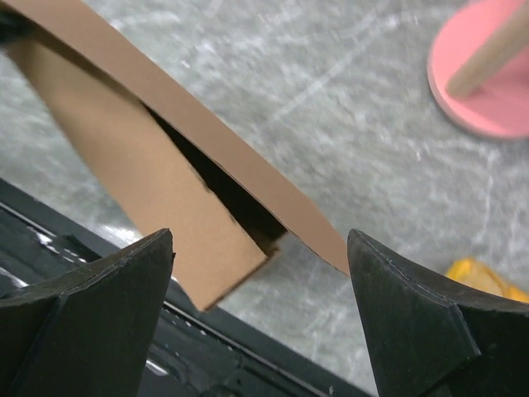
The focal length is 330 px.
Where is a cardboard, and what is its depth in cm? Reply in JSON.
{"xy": [180, 173], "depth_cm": 22.6}
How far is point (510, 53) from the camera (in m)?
0.285
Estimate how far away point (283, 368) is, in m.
0.384
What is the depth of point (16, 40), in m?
0.248
